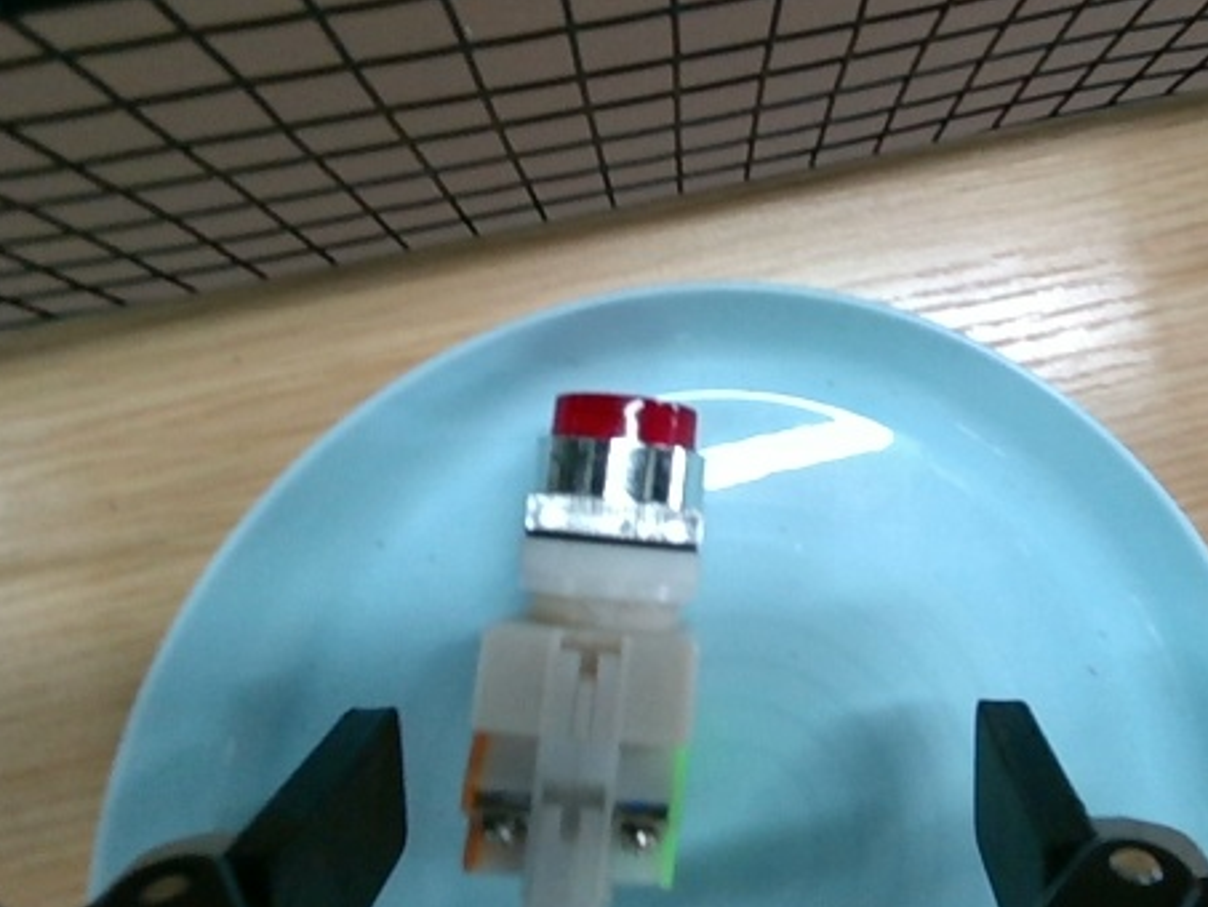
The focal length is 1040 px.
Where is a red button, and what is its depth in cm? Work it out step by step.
Location: (604, 417)
Edges: (556, 412), (694, 425)
Apparent span = √((694 − 556)² + (425 − 412)²) = 139 px
Physical span ≈ 2.2 cm
Distance from the camera = focal length × physical span ÷ apparent span = 1040 × 2.2 ÷ 139 = 16.5 cm
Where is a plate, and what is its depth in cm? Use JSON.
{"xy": [937, 542], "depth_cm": 18.7}
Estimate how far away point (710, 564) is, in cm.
18.3
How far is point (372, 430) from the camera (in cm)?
16.7
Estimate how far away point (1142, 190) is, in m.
0.21
